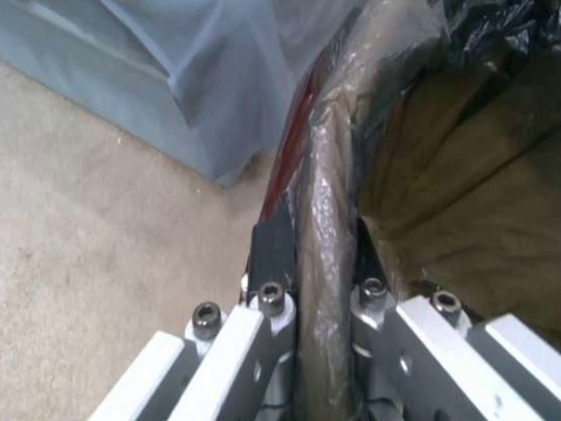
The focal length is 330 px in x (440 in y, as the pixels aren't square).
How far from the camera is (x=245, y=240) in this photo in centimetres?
56.1

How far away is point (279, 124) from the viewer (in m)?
0.481

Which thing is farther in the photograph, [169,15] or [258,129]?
[258,129]

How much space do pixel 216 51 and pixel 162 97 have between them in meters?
0.201

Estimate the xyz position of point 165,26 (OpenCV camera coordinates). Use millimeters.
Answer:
(-136, -162, 386)

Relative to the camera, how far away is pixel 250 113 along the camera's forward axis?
0.441 meters

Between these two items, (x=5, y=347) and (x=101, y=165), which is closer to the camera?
(x=5, y=347)

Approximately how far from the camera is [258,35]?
0.403 metres

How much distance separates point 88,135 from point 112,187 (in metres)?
0.134

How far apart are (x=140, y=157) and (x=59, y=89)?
24.5 cm

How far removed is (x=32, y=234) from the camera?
1.740 ft

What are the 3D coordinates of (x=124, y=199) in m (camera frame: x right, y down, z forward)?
(-0.277, -0.014, 0.585)

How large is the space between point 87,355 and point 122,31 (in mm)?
329

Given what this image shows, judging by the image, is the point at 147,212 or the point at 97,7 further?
the point at 147,212

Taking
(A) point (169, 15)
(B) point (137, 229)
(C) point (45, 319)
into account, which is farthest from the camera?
(B) point (137, 229)

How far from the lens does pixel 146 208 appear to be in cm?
57.8

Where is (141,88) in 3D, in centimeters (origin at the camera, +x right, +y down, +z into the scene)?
(-23.4, -15.5, 55.4)

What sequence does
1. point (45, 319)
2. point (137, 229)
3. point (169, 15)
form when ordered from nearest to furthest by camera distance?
point (169, 15) → point (45, 319) → point (137, 229)

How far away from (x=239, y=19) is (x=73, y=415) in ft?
1.357

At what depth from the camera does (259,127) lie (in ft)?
1.513

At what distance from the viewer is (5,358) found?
430 millimetres

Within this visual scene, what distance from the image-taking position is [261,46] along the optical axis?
0.410 m

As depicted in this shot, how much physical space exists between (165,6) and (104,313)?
32.7cm
